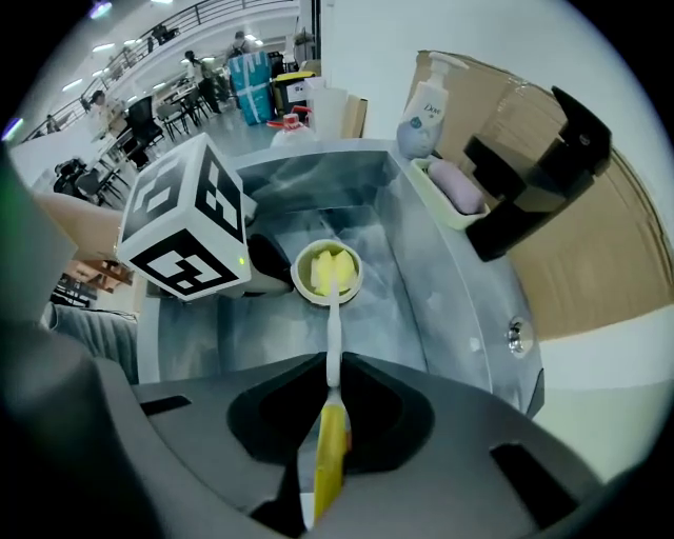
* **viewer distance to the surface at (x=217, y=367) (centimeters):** 19.7
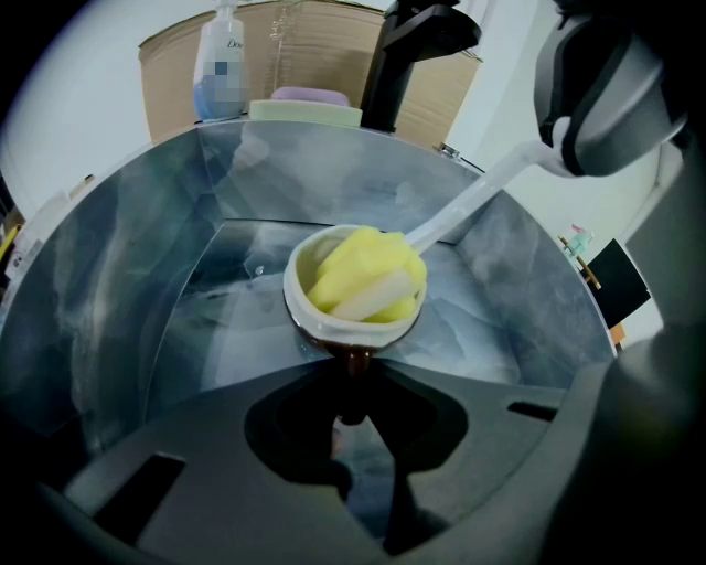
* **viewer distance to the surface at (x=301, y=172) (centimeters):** 16.9
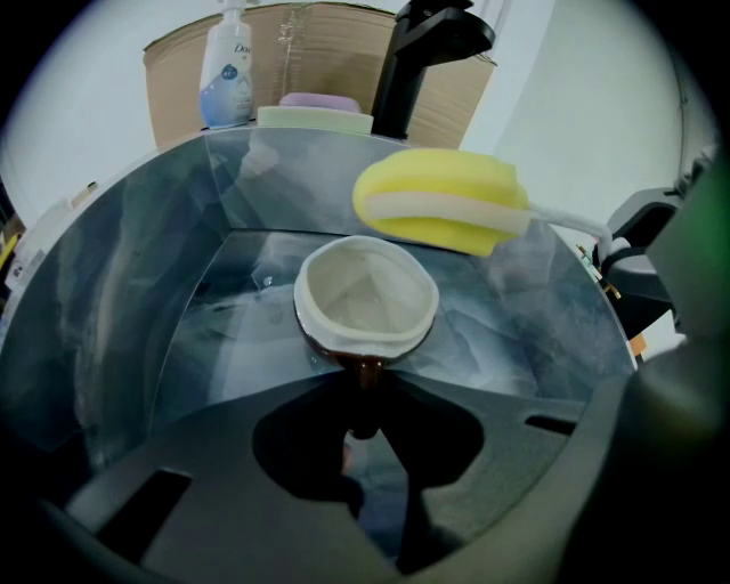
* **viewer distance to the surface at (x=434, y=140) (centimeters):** 23.6
